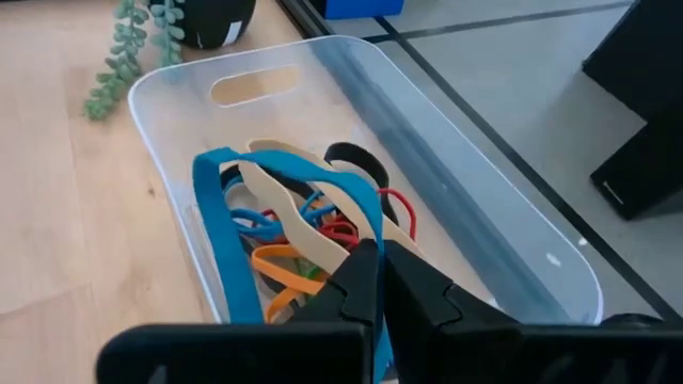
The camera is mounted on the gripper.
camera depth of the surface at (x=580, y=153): 157.9 cm
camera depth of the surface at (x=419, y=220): 22.8 cm
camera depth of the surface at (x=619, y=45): 181.8 cm
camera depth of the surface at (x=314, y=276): 17.7 cm
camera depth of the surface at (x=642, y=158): 126.9 cm
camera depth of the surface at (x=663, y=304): 116.6 cm
